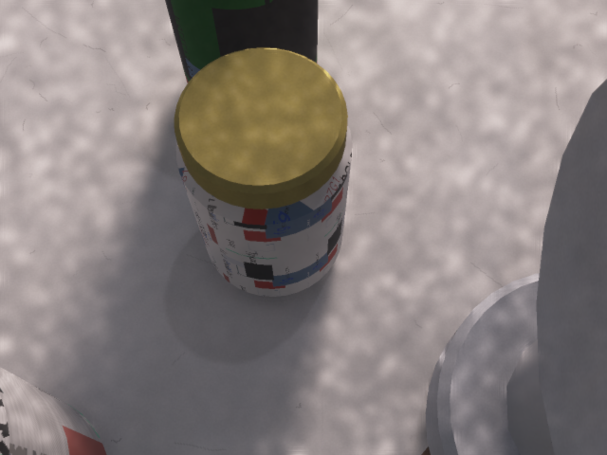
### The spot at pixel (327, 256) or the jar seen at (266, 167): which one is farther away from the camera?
the spot at pixel (327, 256)

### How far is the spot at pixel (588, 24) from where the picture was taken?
36.8 cm

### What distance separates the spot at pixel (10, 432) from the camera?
18.0 cm

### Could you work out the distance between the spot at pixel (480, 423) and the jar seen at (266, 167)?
12.3 cm

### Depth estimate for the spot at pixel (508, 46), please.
36.2 cm

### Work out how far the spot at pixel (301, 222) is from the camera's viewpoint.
23.4 cm

